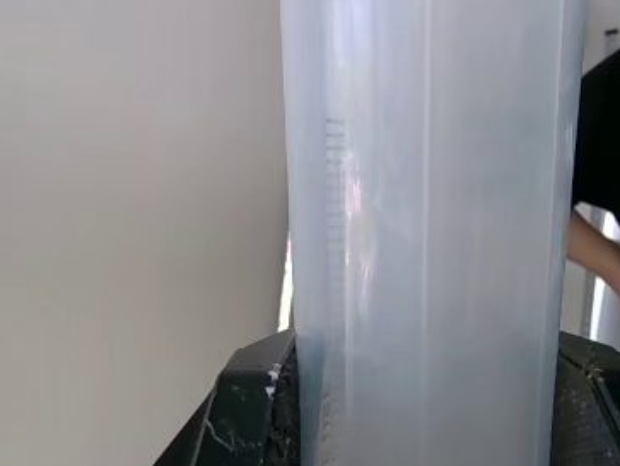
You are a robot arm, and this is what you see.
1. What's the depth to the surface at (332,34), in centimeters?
8.0 cm
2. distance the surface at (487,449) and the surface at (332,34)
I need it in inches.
2.1 in
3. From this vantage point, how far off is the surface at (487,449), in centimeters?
7.8 cm
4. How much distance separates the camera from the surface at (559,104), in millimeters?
78 mm
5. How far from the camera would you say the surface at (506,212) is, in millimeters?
77 mm
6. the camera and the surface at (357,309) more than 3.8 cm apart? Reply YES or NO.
YES
